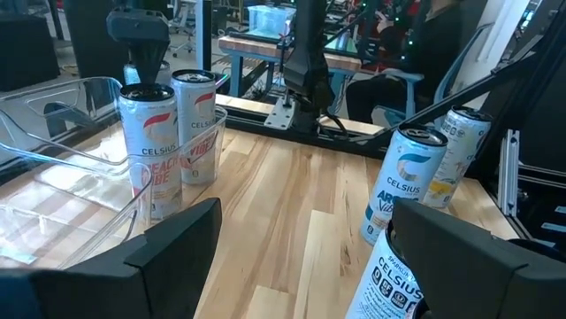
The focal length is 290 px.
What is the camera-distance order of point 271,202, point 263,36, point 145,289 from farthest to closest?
point 263,36
point 271,202
point 145,289

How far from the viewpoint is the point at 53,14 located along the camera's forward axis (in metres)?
3.459

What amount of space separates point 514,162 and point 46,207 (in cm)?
71.0

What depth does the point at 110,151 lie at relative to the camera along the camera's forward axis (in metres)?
0.480

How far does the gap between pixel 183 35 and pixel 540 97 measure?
17.260ft

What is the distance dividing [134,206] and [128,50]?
0.594 feet

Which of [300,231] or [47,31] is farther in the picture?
[47,31]

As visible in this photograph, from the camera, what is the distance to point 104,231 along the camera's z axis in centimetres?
21.4

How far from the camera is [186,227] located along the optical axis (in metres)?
0.079

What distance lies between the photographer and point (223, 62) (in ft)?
11.941

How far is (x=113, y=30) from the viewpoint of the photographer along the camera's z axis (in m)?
0.269

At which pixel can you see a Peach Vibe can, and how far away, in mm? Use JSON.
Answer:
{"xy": [149, 141], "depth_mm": 296}

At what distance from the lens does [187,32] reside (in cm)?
484.4

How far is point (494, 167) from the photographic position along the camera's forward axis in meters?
0.533

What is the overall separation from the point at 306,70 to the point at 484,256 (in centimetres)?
48.5

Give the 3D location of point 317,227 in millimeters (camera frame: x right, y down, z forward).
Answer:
(45, 89, 392)

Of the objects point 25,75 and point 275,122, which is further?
point 25,75

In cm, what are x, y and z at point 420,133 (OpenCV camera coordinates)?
(15.0, -3.2, 31.7)
